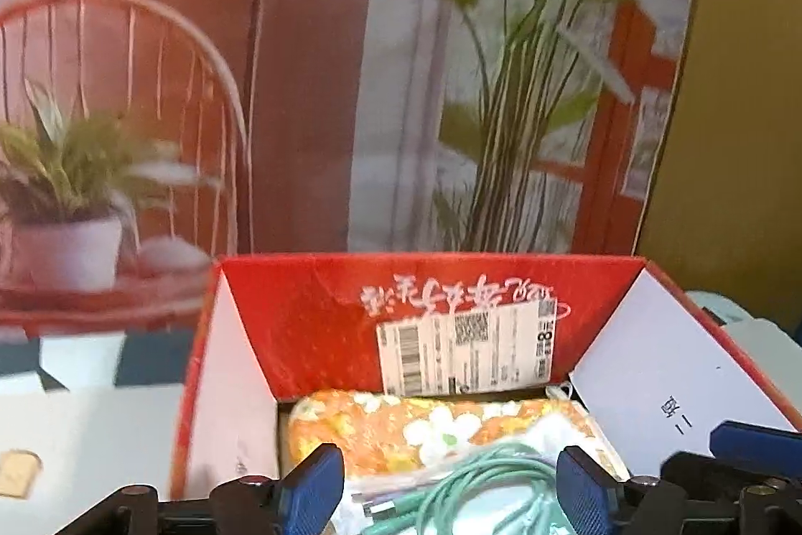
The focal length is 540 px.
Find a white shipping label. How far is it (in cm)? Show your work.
Location: (465, 354)
Edge pixels: (380, 365), (554, 340)
Size in pixels = sqrt((554 - 380)**2 + (365 - 340)**2) = 176 px
True size ~ 12.7 cm
Distance from the camera = focal length * true size / size in pixels = 540 * 12.7 / 176 = 39.0 cm
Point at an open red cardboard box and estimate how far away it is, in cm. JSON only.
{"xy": [314, 332], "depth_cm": 33.7}
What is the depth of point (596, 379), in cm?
38.8
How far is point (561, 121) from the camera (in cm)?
57.0
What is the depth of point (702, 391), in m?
0.299
